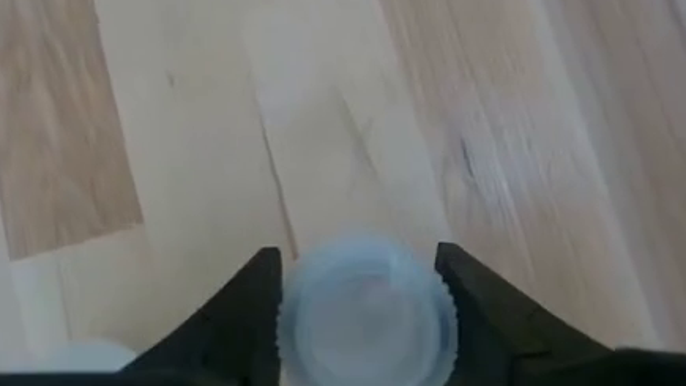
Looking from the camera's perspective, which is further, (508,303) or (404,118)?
(404,118)

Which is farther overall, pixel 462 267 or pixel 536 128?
pixel 536 128

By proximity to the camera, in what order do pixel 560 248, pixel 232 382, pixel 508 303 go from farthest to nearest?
1. pixel 560 248
2. pixel 508 303
3. pixel 232 382

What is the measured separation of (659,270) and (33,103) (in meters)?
0.194

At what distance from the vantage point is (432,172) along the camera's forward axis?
0.495 feet

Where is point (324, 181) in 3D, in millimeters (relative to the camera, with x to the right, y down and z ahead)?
(-6, -3, 152)

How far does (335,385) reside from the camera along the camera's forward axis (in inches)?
3.60

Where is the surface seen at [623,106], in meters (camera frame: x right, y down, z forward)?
(0.078, -0.024, 0.150)

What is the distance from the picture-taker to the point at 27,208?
155 millimetres

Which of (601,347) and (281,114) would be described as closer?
(601,347)

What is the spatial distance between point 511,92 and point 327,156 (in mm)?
56

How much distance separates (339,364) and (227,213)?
2.91 inches

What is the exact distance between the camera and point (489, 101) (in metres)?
0.152

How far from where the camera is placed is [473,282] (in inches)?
3.44

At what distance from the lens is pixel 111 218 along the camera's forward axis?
0.504ft

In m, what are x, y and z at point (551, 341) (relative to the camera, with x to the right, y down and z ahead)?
(0.027, 0.019, 0.069)

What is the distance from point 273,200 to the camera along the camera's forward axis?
152 mm

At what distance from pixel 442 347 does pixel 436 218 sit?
0.220 ft

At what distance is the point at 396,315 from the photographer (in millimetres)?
92

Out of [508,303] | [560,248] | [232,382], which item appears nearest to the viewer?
[232,382]

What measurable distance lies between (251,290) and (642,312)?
0.383 feet

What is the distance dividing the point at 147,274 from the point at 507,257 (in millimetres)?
106

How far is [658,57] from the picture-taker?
0.494ft
